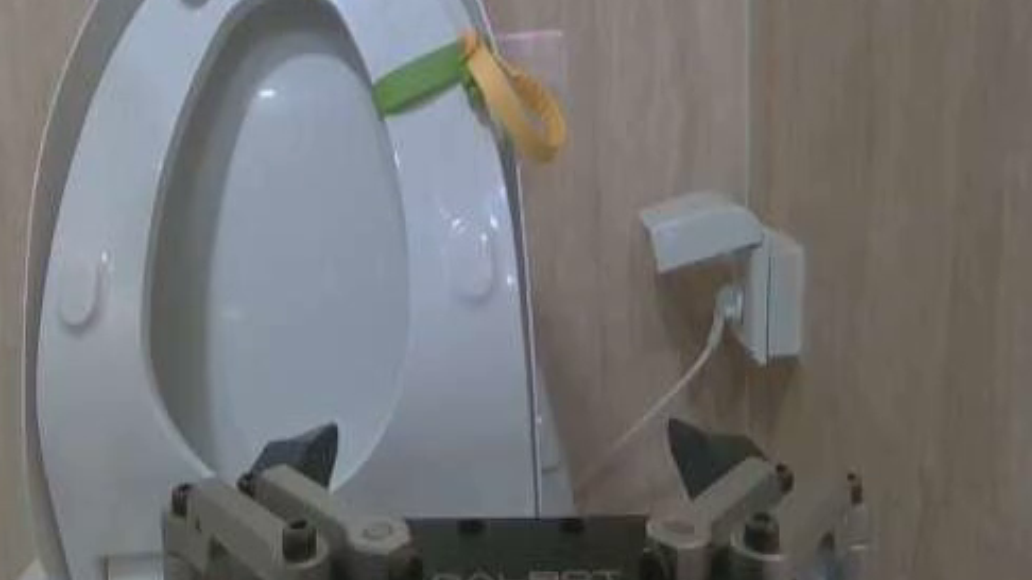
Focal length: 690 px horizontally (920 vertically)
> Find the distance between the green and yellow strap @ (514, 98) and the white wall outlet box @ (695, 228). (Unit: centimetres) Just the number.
30.9
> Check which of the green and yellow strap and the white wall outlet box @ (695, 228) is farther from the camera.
white wall outlet box
